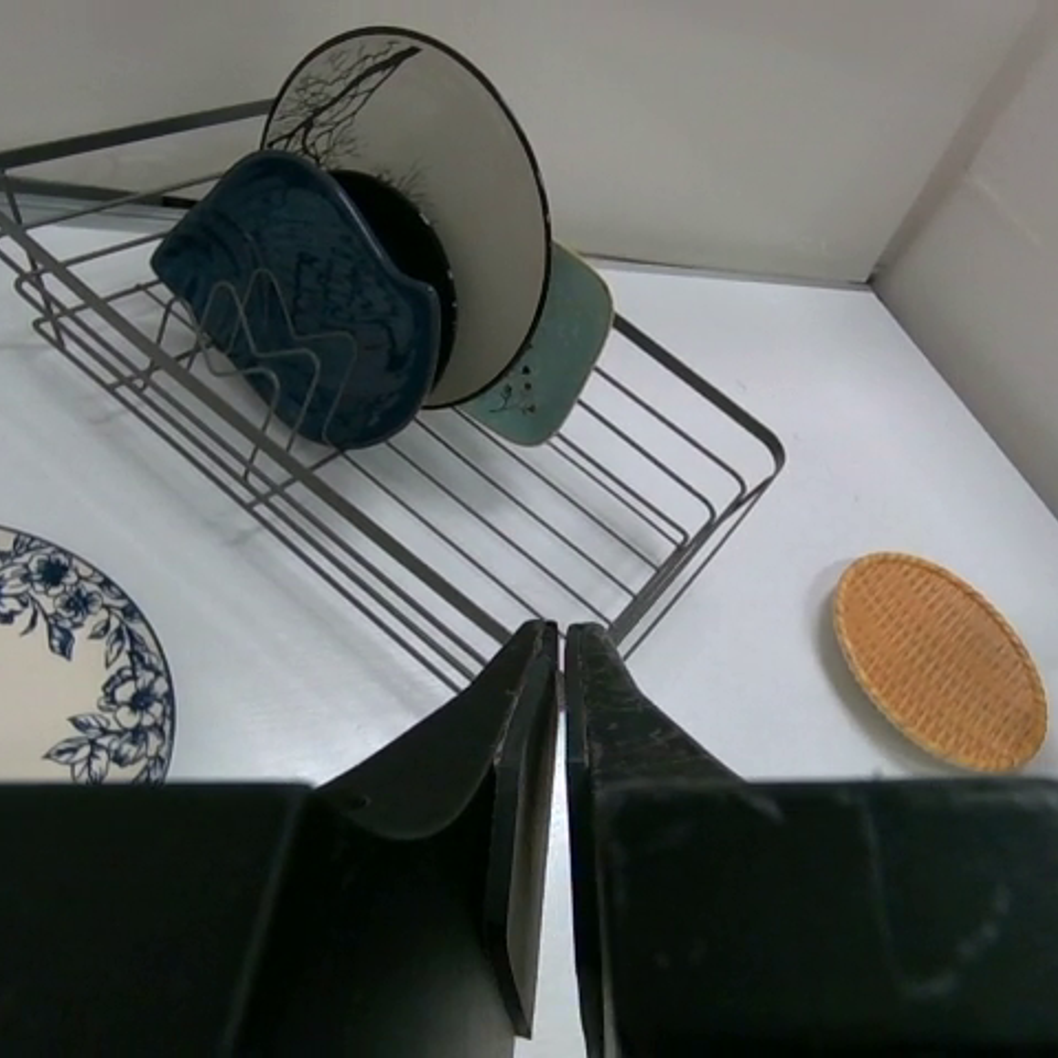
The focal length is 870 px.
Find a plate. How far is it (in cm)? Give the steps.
Position in the image: (389, 104)
Opposite edges: (331, 39), (523, 346)
Apparent size = sqrt((523 - 331)**2 + (346 - 39)**2) = 362 px
Actual size ~ 19.7 cm
Depth = focal length * actual size / apparent size = 870 * 19.7 / 362 = 47.3 cm
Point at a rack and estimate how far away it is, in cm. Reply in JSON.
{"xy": [457, 534], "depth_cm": 53.0}
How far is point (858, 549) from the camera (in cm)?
68.3
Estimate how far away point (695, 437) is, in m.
0.685
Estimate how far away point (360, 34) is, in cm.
46.0
